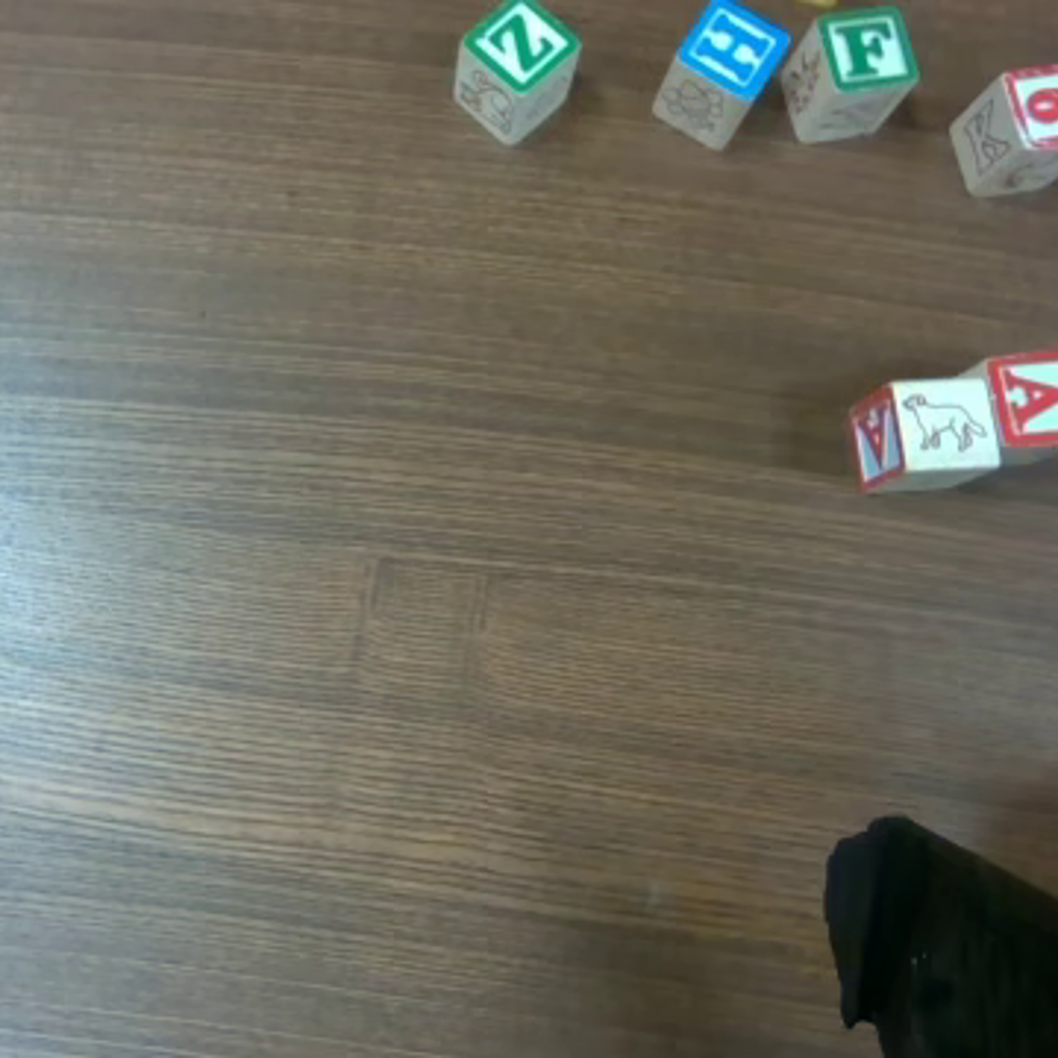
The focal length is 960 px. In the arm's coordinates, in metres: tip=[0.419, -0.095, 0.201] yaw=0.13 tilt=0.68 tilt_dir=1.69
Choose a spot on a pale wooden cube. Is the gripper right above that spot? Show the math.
Pale wooden cube: pixel (1030, 127)
Where the gripper would land: (390, 785)
Offset right in the picture ≈ 0.207 m
Offset up in the picture ≈ 0.211 m
Picture right, in the arm's axes = (cos(yaw), sin(yaw)) = (cos(0.13), sin(0.13)) = (0.992, 0.130)
Picture up, in the arm's axes = (-sin(yaw), cos(yaw)) = (-0.130, 0.992)
Move = offset right × picture right + offset up × picture up = 0.207 × (0.992, 0.130) + 0.211 × (-0.130, 0.992) = (0.178, 0.236) m
Goal = tip + move = (0.419, -0.095) + (0.178, 0.236) = (0.597, 0.141) m
Length of the move = √(0.178² + 0.236²) = 0.296 m
Lined up (within 0.02 m)? 0.296 ≥ 0.02, so no
